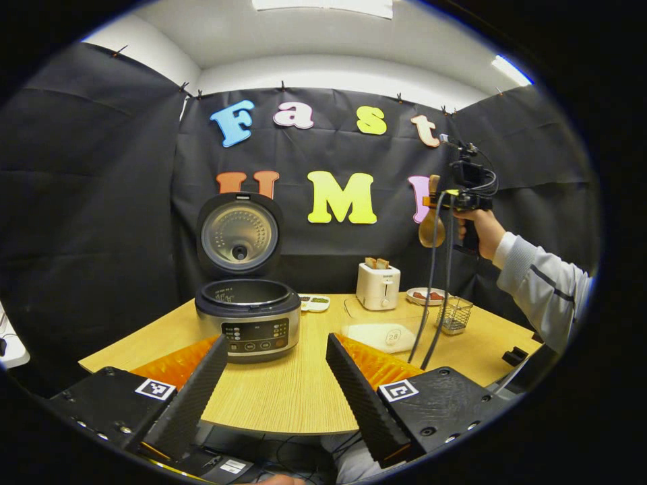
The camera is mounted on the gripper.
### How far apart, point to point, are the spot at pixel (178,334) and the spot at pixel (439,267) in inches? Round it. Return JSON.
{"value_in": 46}

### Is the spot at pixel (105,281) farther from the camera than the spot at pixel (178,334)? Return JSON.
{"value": true}

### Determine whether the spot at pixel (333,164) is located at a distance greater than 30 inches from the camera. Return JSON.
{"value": true}

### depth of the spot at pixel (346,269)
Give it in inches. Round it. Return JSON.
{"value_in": 41}

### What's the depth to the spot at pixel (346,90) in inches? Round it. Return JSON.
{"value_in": 40}

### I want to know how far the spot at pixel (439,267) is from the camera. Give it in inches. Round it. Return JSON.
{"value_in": 40}

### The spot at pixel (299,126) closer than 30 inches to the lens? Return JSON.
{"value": false}

